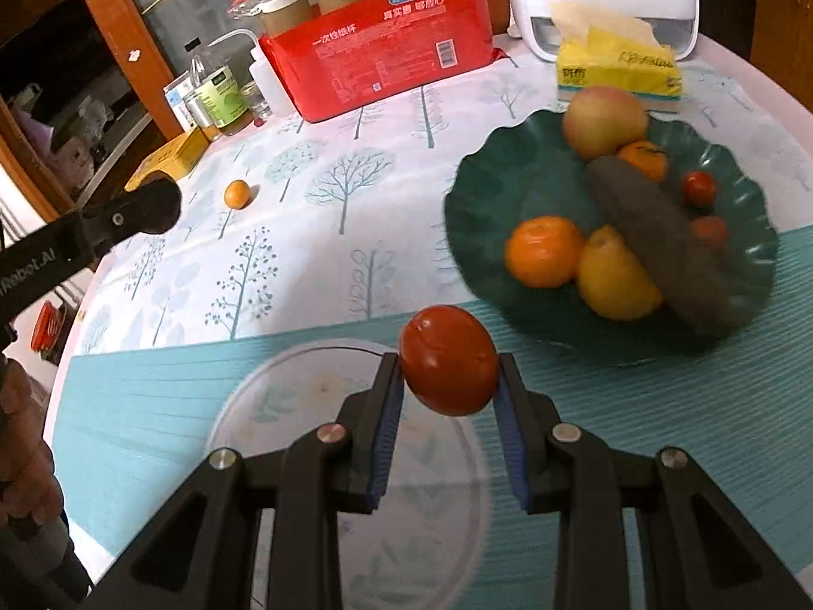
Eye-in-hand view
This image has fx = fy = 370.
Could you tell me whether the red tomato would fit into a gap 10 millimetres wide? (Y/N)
N.

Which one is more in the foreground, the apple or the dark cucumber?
The dark cucumber.

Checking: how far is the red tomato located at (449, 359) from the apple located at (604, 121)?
217 millimetres.

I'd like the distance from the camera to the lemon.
170 millimetres.

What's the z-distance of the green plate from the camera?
264 millimetres.

